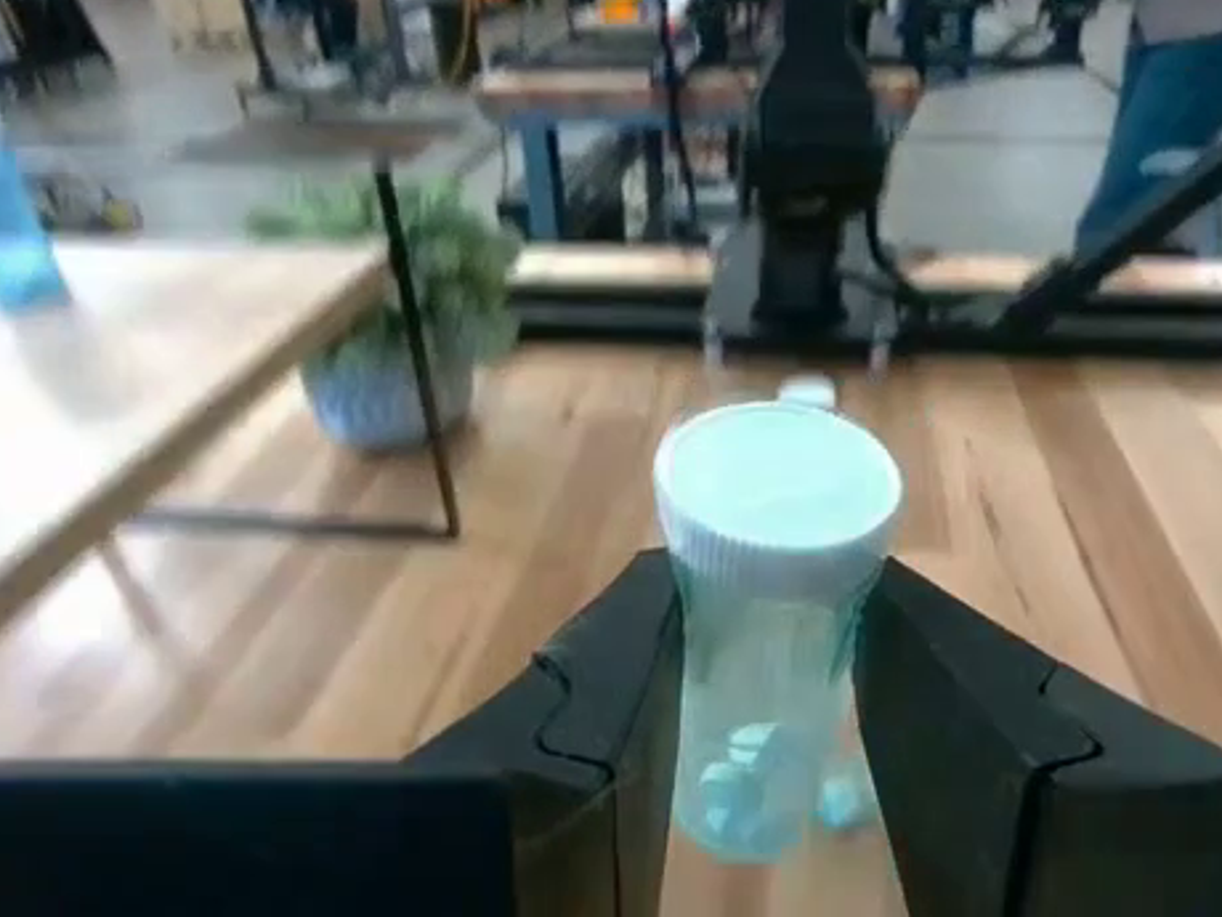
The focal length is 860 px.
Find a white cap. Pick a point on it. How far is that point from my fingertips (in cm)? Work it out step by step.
Where the fingertips would meet: at (781, 596), depth ≈ 11.0 cm
White cap: at (777, 474), depth ≈ 9.5 cm
Forward = object depth - fingertip depth = 9.5 - 11.0 = -1.5 cm
Right of the fingertips ≈ -0.2 cm
Down from the fingertips ≈ -1.6 cm
Distance = √(forward² + right² + down²) = √((-1.5)² + (-0.2)² + (-1.6)²) = 2.2 cm
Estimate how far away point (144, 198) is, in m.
3.545
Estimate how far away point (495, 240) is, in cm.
46.9
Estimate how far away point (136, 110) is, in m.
4.448
